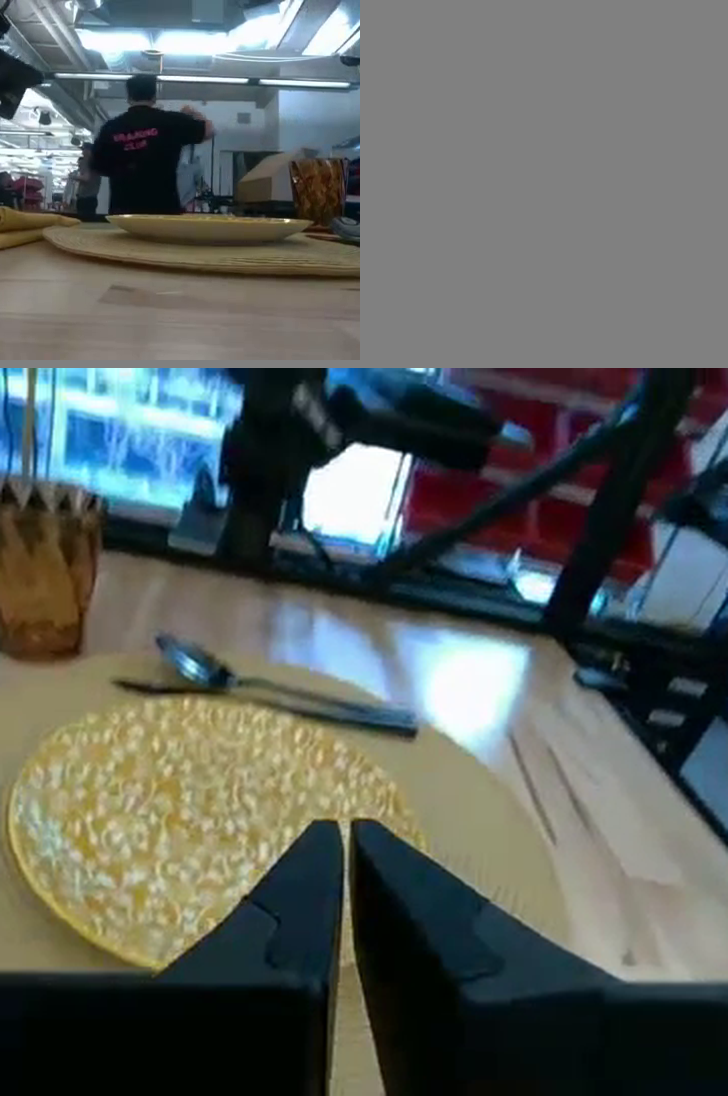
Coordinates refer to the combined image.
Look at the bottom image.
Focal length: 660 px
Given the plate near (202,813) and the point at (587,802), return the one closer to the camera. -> I'd say the plate near (202,813).
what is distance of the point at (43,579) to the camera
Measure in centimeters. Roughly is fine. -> The depth is 42cm.
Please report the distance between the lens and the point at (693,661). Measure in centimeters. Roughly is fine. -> The camera is 73cm from the point at (693,661).
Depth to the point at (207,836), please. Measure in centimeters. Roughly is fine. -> The point at (207,836) sits about 35cm away.
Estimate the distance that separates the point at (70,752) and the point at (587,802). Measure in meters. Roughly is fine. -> Straight line: 0.35m.
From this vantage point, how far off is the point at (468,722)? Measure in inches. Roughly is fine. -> Depth: 21in.
